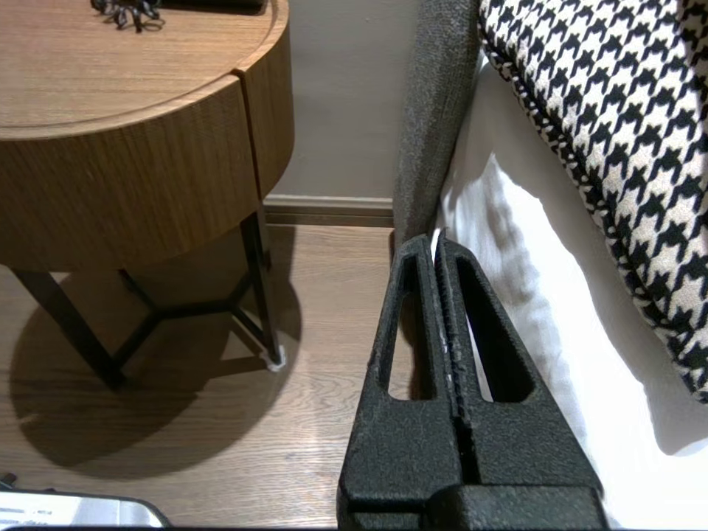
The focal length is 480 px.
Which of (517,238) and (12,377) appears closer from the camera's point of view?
(517,238)

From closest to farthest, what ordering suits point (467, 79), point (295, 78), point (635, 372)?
point (635, 372), point (467, 79), point (295, 78)

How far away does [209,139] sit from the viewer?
42.3 cm

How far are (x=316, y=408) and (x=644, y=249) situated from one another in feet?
2.27

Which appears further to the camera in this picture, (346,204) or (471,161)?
(346,204)

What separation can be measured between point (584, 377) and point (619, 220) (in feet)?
0.33

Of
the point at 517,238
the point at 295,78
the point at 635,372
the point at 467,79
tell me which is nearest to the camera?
the point at 635,372

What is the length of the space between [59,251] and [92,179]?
0.10m

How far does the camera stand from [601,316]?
301mm

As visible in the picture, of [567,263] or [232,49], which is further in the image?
[232,49]

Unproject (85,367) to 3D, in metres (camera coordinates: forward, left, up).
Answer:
(0.883, 0.488, -0.186)

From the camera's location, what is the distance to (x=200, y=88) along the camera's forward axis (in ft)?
1.34

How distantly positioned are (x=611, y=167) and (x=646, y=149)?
22 millimetres

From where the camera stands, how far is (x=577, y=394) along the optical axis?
29.1 cm

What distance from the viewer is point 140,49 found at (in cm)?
44.3

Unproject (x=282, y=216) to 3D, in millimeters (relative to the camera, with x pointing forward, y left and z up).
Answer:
(1116, 166, 114)

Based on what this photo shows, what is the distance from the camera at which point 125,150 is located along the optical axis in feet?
1.25

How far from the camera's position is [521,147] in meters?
0.41

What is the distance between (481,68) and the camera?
0.52m

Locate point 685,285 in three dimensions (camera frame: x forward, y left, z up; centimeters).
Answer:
(24.1, -17.6, -1.1)

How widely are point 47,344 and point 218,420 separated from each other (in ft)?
1.20

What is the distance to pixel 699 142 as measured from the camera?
26.7 cm

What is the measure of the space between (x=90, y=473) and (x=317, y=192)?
668mm
